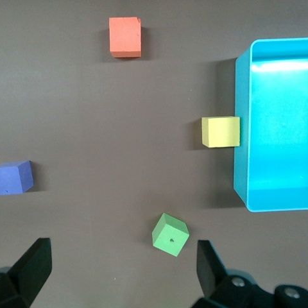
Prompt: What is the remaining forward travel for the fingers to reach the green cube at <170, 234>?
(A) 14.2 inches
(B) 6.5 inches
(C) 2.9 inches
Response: (A)

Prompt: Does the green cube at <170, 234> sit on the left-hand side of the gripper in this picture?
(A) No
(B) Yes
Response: (A)

